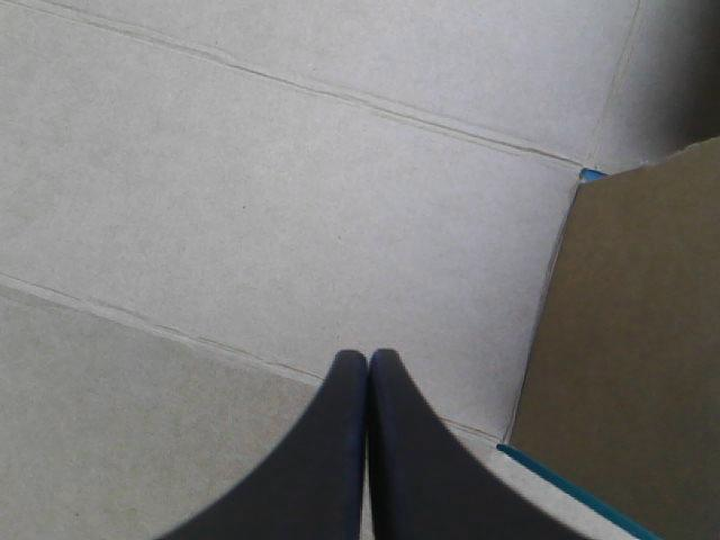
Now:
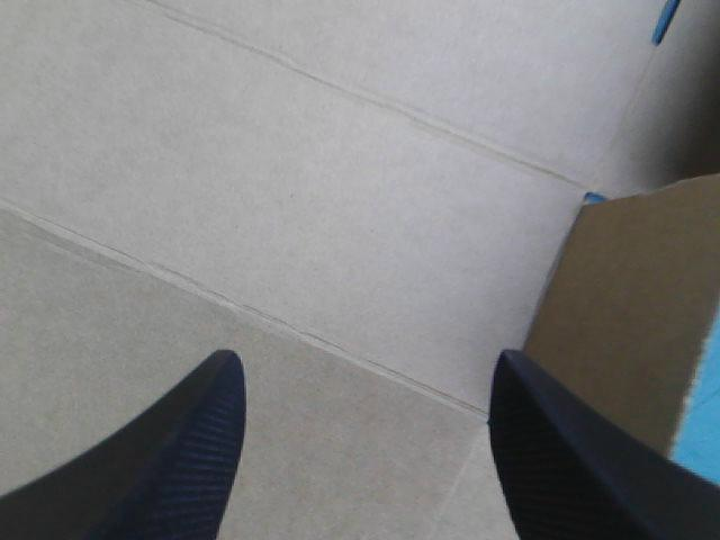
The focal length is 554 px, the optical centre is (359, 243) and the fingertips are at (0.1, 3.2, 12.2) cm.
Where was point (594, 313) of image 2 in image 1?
[606, 312]
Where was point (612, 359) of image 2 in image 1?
[635, 369]
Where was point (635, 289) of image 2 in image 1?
[652, 281]
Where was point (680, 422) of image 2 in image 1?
out of view
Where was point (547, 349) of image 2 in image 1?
[556, 357]
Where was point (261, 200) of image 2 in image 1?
[209, 216]
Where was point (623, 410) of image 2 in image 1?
[656, 436]
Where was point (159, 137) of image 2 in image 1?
[88, 157]
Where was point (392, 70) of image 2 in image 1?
[344, 55]
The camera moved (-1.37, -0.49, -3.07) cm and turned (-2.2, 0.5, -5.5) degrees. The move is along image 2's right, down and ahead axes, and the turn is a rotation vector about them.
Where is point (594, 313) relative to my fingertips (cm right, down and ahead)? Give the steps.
Same point in image 1: (606, 312)
Lens distortion: small
With the camera's turn undone = (606, 312) rotated by (2.2, -0.5, 5.5) degrees = (592, 313)
Disparity in x = 592 - 594 = -2 px, too small to triangulate
Depth by eye ~ 18.9 cm
Right of the camera = (x - centre x) * depth / focal length = (594 - 359) * 18.9 / 554 = 8.0 cm
Down from the camera = (y - centre y) * depth / focal length = (313 - 243) * 18.9 / 554 = 2.4 cm
From the fingertips = (right, down, depth) - fingertips = (8.0, 2.4, 18.9) - (0.1, 3.2, 12.2) = (7.9, -0.8, 6.7) cm
Between the fingers? no
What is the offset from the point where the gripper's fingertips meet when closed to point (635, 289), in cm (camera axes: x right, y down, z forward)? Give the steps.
Same point in image 1: (652, 281)
Lens distortion: small
With the camera's turn undone = (652, 281) rotated by (2.2, -0.5, 5.5) degrees = (641, 287)
Disparity in x = 641 - 635 = 6 px, too small to triangulate
Depth by eye ~ 17.2 cm
Right of the camera = (x - centre x) * depth / focal length = (635 - 359) * 17.2 / 554 = 8.6 cm
Down from the camera = (y - centre y) * depth / focal length = (289 - 243) * 17.2 / 554 = 1.4 cm
From the fingertips = (right, down, depth) - fingertips = (8.6, 1.4, 17.2) - (0.1, 3.2, 12.2) = (8.5, -1.8, 5.0) cm
Between the fingers? no
